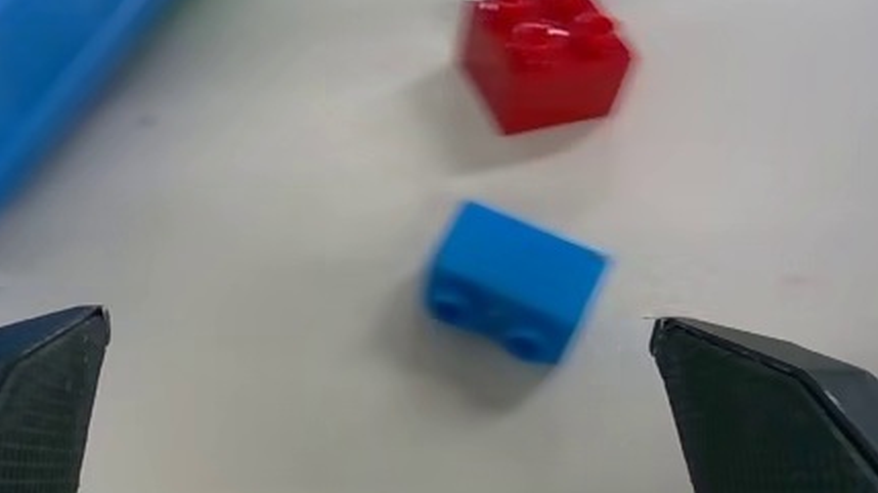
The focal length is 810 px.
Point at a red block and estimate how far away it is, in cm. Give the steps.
Position in the image: (549, 54)
Edges: (464, 69), (622, 38)
Span in the image = √((622 - 464)² + (69 - 38)²) = 161 px
Real span ≈ 4.0 cm
Depth = focal length · real span / span in the image = 810 · 4.0 / 161 = 20.1 cm
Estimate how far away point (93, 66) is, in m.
0.174
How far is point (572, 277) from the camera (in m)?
0.158
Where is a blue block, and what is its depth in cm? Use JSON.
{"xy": [514, 281], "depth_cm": 15.8}
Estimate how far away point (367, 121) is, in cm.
20.6
